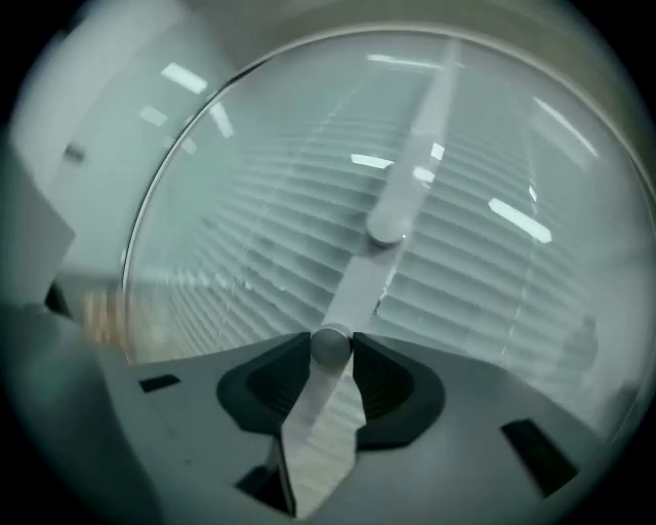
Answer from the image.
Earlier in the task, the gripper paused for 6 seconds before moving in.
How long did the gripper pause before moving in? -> 6 seconds
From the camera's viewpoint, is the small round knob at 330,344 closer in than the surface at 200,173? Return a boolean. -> True
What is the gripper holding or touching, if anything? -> The black pads appear to be on either side of a round grey knob in front of the shiny surface.
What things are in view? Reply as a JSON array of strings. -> ["large shiny rounded surface", "pale bar shapes", "round grey knob", "black pads", "grey panel with dark slots", "bright light reflections"]
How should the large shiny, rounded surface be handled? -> Handle it gently and avoid knocking or scraping its shiny surface.
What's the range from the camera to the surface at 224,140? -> 32.3 centimeters
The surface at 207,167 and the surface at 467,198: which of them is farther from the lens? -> The surface at 207,167
